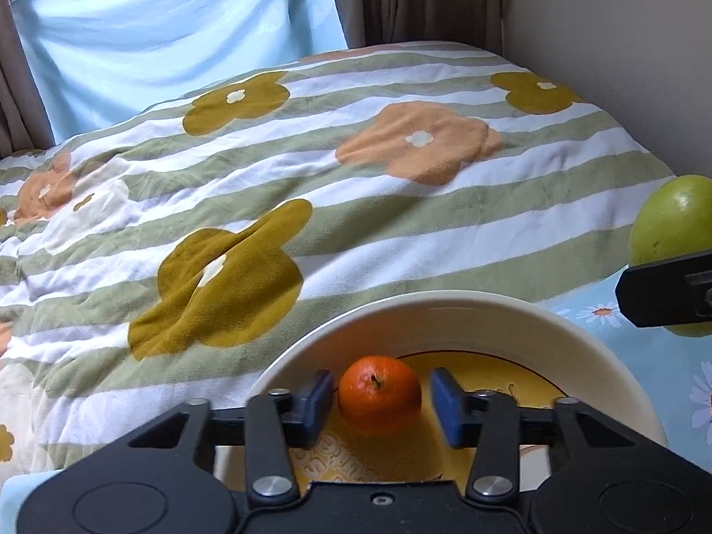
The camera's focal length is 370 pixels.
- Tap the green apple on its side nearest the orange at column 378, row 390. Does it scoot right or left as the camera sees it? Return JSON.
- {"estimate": "right"}
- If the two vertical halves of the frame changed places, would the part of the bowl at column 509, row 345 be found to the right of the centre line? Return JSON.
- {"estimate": "no"}
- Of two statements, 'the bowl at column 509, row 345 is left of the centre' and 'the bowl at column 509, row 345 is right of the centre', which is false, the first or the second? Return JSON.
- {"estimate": "the first"}
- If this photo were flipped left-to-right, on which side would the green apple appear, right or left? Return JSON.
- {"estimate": "left"}
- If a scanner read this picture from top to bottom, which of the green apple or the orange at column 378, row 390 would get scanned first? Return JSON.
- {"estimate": "the green apple"}
